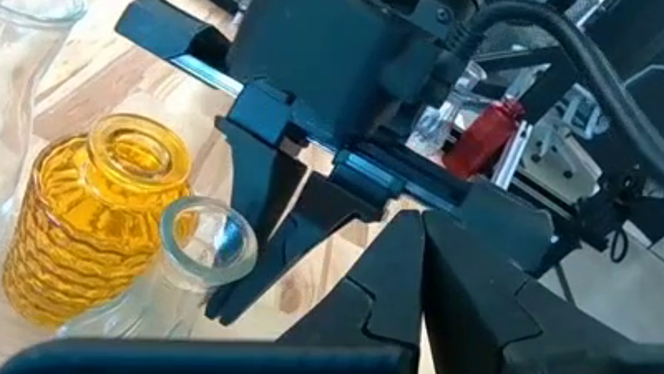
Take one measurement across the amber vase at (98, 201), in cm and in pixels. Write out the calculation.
Real size ~ 11.2 cm
Endpoints: (36, 323), (142, 118)
Apparent size = sqrt((142 - 36)**2 + (323 - 118)**2) = 231 px
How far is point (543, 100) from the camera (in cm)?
77.2
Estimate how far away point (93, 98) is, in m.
0.456
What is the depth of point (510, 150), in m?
0.781
